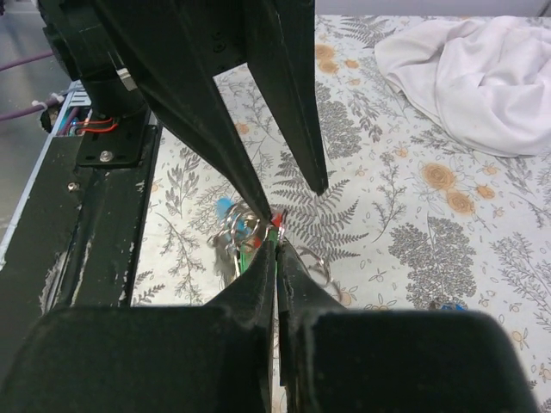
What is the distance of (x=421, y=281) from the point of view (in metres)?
0.323

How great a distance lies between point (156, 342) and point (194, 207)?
1.108ft

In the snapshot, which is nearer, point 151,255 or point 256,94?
point 151,255

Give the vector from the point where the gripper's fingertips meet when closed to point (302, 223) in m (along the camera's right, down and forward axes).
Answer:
(0.026, -0.005, 0.205)

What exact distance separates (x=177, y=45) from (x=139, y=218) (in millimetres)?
280

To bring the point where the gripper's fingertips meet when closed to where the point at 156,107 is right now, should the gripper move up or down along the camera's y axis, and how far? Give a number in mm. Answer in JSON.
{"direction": "up", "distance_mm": 66}

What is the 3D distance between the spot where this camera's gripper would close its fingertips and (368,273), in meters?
0.202

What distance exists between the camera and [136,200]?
362 millimetres

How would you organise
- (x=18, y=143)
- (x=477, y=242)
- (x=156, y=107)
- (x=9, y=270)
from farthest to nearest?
(x=18, y=143) > (x=477, y=242) > (x=9, y=270) > (x=156, y=107)

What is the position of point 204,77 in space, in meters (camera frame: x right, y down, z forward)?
(-0.024, -0.044, 0.111)

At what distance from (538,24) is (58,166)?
81.1cm

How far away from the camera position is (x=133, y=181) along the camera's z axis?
0.376 metres

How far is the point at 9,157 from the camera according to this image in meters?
0.387

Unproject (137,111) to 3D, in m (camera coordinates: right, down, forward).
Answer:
(-0.176, -0.124, 0.418)

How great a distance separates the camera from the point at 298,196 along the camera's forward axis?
373 millimetres

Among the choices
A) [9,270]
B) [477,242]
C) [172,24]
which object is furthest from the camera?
[477,242]

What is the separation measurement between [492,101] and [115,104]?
462 mm

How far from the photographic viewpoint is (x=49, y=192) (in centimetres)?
36.1

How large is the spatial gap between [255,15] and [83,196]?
31.6cm

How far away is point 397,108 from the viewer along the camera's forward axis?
1.513 ft

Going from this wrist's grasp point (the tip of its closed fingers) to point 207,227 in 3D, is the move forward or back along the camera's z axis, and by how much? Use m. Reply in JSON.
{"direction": "forward", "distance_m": 0.198}

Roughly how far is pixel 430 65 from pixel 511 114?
0.150m

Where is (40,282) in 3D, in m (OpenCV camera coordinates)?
(-0.218, 0.066, 0.305)

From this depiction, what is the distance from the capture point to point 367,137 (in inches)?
16.86

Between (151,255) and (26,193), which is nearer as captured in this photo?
(151,255)

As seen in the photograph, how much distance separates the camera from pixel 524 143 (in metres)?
0.395

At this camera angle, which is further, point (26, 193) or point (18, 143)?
point (18, 143)
